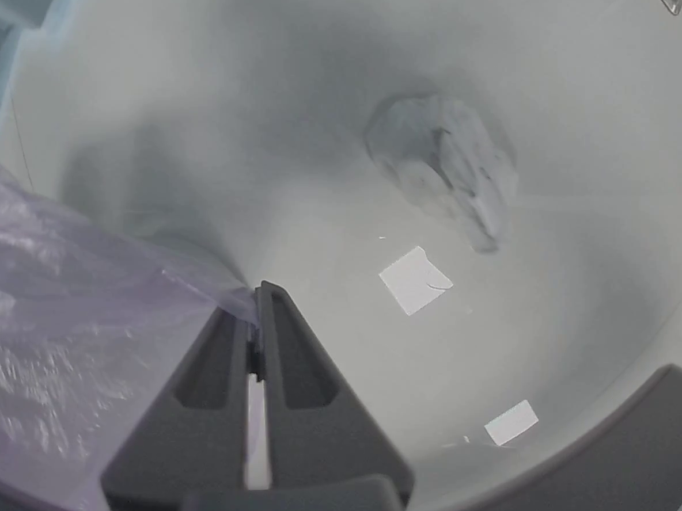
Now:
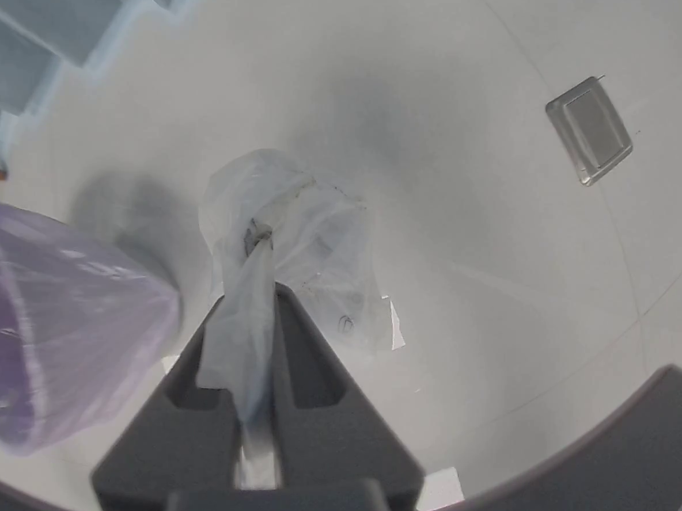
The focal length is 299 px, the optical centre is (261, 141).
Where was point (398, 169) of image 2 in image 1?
[497, 21]
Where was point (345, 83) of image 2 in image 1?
out of view
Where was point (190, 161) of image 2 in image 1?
[210, 86]
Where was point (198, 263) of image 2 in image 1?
[258, 228]
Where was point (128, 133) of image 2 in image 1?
[114, 82]
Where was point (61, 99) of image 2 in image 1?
[24, 80]
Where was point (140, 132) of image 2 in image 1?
[129, 74]
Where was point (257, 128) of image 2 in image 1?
[295, 15]
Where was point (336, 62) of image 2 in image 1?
out of view
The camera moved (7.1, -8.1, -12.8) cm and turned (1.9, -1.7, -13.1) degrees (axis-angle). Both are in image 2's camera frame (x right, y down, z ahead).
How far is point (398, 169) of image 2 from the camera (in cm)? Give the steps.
In image 1: (497, 21)
Lens distortion: too large to triangulate
Depth by eye ≈ 33.4 cm
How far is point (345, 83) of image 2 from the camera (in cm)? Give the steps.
In image 1: out of view, so can't triangulate
Depth by eye ≈ 37.5 cm
